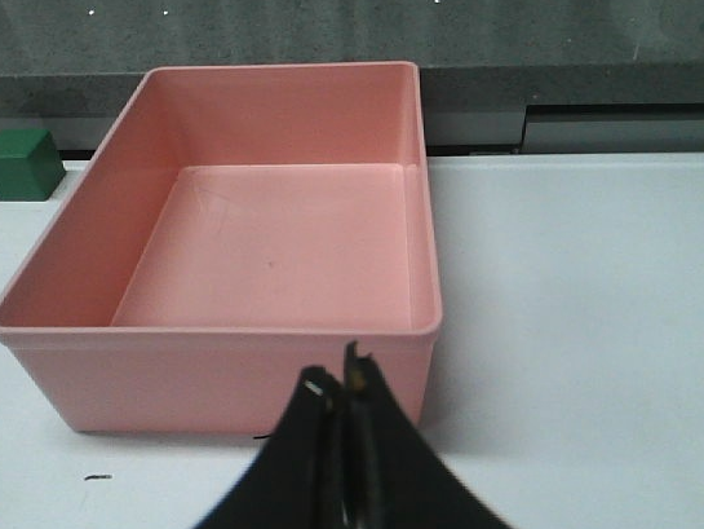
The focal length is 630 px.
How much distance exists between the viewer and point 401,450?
0.276ft

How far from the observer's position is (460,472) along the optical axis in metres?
0.37

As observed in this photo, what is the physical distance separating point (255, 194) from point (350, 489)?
496 millimetres

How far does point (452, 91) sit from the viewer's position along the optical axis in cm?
57.7

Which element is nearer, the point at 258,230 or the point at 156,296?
the point at 156,296

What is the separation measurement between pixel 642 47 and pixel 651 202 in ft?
0.46

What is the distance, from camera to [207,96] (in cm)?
56.5

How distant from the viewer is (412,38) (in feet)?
2.01

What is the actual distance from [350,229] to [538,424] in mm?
221

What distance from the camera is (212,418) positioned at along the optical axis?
38.1 centimetres

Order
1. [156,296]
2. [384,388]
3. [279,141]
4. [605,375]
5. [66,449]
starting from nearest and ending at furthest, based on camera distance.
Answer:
[384,388] < [66,449] < [605,375] < [156,296] < [279,141]

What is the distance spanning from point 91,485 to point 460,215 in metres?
0.35

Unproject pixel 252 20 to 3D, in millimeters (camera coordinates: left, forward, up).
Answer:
(106, 665, 259)

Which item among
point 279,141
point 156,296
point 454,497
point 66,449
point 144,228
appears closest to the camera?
point 454,497

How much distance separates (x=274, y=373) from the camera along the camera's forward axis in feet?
1.13

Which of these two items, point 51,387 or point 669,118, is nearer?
point 51,387

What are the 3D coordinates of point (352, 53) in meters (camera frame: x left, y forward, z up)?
(0.000, 0.589, 0.197)

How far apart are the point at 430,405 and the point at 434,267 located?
0.10 metres

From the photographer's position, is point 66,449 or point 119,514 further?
point 66,449

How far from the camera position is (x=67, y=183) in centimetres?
60.9

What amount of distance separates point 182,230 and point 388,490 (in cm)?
49.2

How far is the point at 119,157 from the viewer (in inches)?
18.97

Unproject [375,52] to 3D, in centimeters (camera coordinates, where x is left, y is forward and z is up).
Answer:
(-2.2, 58.9, 19.8)
